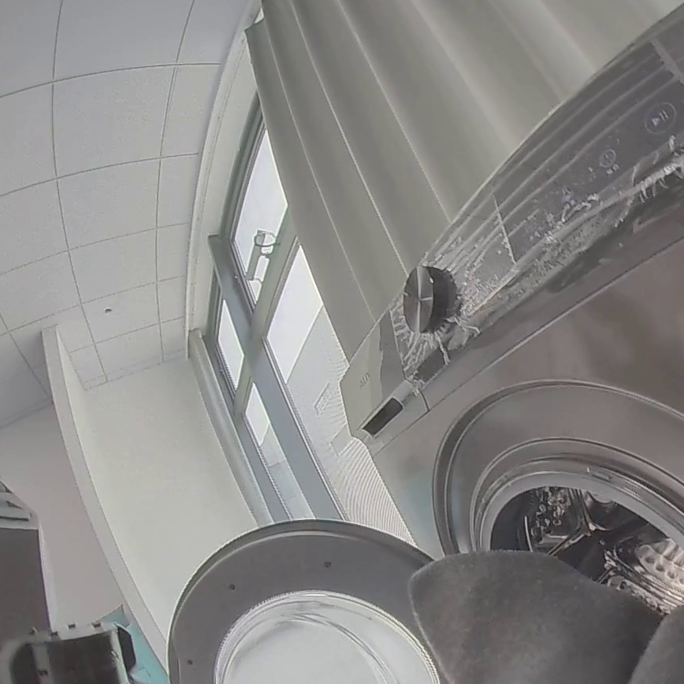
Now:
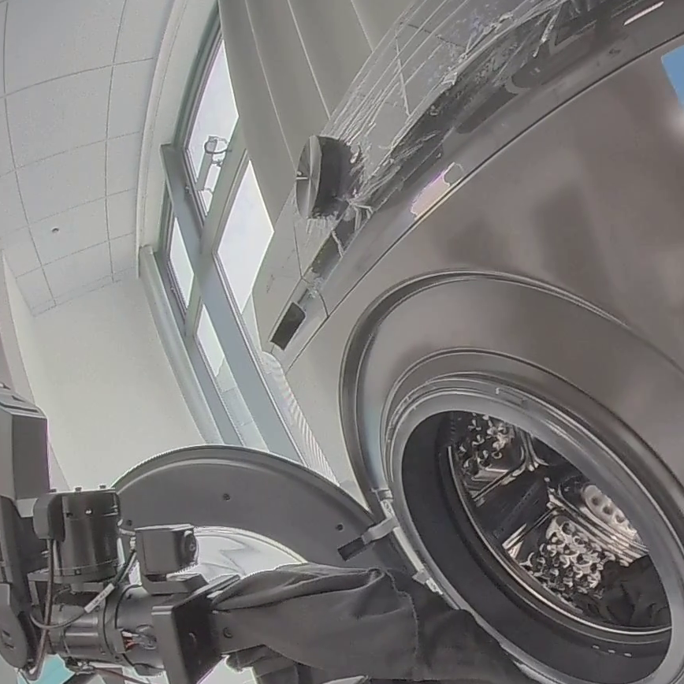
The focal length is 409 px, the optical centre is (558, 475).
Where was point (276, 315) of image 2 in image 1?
[371, 407]
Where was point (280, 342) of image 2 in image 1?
[371, 429]
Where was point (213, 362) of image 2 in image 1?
[261, 438]
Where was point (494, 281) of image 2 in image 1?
[585, 389]
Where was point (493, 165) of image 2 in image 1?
[584, 305]
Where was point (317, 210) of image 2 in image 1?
[428, 327]
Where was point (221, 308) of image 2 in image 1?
[271, 389]
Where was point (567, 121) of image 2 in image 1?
[640, 277]
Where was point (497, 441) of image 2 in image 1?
[556, 511]
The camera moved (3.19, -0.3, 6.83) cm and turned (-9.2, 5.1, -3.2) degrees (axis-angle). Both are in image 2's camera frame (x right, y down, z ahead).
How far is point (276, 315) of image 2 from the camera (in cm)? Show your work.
In image 1: (371, 407)
Lens distortion: too large to triangulate
Estimated depth ~ 35.5 cm
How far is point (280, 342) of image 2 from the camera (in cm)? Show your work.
In image 1: (371, 429)
Lens distortion: too large to triangulate
Estimated depth ~ 39.1 cm
